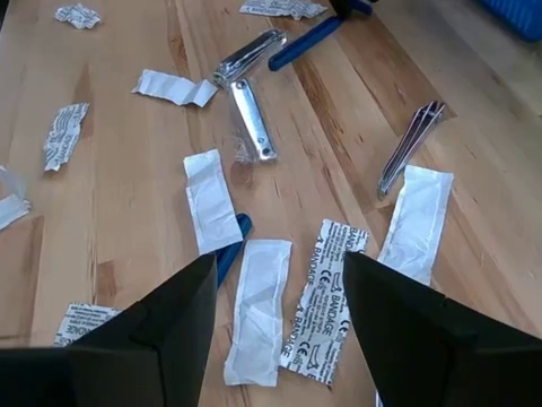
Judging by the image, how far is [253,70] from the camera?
0.319 metres

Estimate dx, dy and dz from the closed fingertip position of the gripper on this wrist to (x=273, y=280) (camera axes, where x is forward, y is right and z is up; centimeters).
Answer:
(10.3, -0.3, -2.6)

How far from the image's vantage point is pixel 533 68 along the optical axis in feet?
0.884

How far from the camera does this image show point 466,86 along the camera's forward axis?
27.1 centimetres

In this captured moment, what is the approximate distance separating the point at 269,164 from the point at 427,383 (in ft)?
0.674

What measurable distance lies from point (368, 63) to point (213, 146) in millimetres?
142

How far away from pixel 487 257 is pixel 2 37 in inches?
21.82

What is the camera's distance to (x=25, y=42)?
16.35 inches

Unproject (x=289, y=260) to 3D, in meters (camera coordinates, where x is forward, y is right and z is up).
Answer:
(0.221, 0.011, -0.034)

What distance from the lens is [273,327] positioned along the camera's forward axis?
0.652 feet

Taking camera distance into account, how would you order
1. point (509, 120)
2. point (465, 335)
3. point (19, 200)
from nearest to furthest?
point (465, 335) → point (509, 120) → point (19, 200)

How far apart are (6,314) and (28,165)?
0.433 feet

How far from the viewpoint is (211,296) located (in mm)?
92

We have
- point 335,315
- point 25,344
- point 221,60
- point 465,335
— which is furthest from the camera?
point 221,60

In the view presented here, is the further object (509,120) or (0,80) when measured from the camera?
(0,80)

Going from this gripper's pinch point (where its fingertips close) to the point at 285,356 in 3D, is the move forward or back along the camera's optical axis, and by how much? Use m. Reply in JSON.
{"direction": "forward", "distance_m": 0.081}

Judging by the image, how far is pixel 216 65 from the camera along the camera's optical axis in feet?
1.087

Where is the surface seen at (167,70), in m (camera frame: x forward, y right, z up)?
(0.339, -0.098, 0.125)

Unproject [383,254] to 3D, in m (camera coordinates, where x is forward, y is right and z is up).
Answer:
(0.211, 0.063, -0.029)

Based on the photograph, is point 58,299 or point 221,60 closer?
point 58,299

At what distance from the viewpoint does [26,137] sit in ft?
1.055

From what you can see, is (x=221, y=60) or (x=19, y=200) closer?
(x=19, y=200)

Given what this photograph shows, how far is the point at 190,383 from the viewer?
0.076 metres

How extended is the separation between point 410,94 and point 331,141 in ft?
0.234

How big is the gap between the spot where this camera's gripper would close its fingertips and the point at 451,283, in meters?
0.131

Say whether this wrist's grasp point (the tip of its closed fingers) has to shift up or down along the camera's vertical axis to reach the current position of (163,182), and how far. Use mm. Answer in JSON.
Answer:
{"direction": "up", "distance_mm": 34}

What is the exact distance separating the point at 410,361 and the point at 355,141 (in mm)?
204
